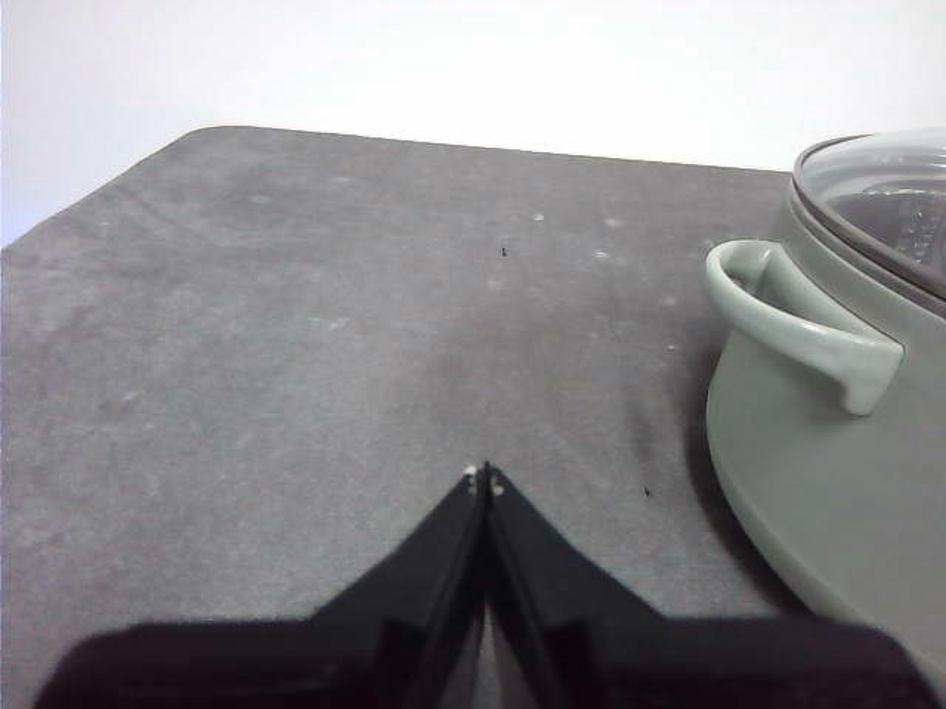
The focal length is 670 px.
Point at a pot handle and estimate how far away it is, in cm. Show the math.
Position in the image: (838, 346)
Endpoints: (712, 248), (884, 391)
Apparent size = sqrt((884 - 712)**2 + (391 - 248)**2) = 224 px
Real size ~ 7.0 cm
Distance from the camera = focal length * real size / apparent size = 670 * 7.0 / 224 = 20.9 cm
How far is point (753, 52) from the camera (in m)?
0.682
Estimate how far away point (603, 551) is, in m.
0.276
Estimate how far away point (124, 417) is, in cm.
32.8
